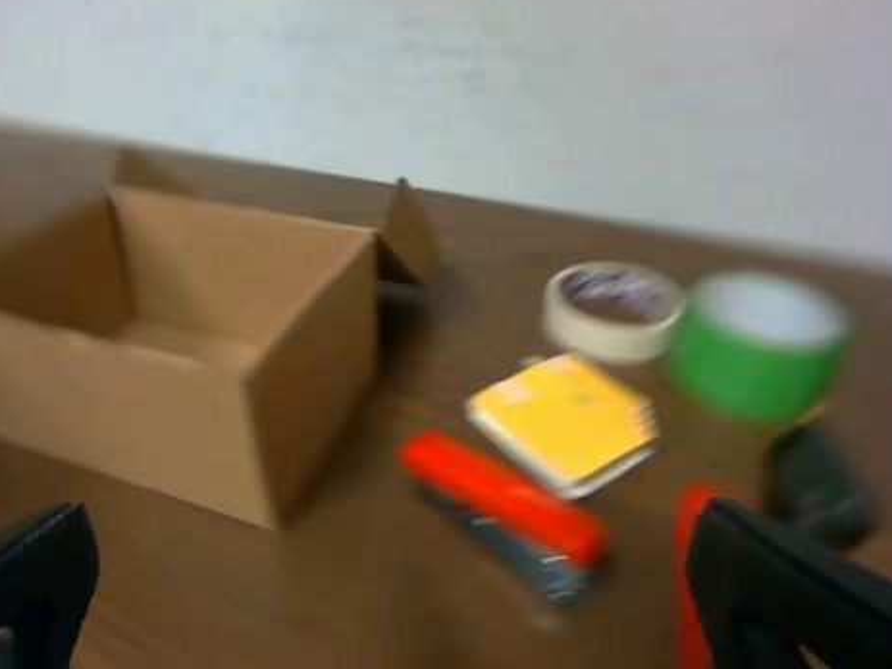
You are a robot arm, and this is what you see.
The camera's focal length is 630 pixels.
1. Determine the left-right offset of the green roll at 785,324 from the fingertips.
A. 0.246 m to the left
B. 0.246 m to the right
B. 0.246 m to the right
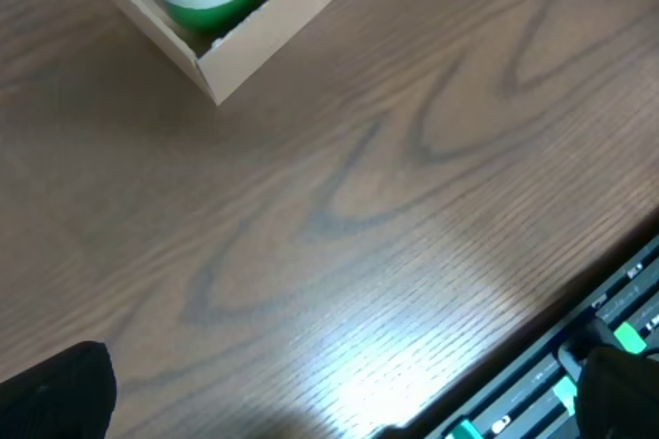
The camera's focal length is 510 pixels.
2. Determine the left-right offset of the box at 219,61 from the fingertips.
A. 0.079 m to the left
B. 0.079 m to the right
A. 0.079 m to the left
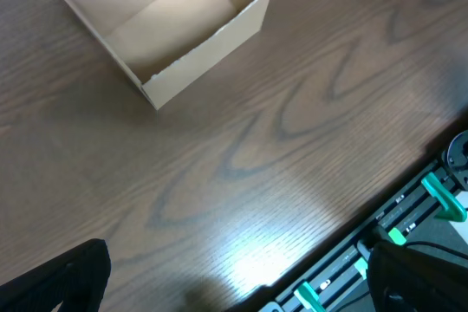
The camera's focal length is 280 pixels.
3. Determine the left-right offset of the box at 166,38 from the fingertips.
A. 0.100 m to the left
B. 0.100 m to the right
A. 0.100 m to the left
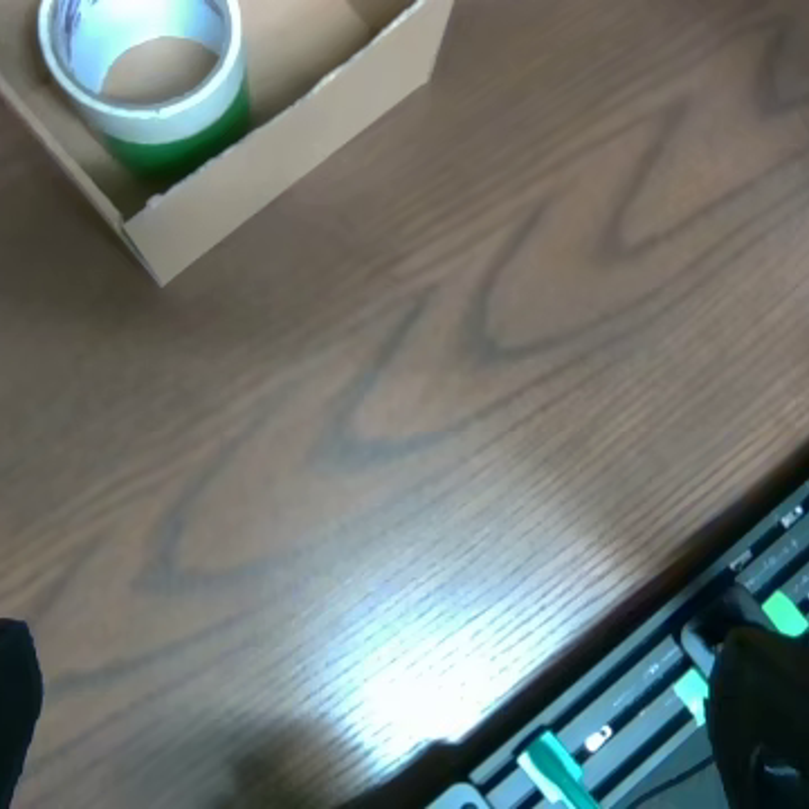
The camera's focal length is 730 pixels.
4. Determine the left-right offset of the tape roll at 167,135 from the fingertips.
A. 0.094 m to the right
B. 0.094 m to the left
B. 0.094 m to the left
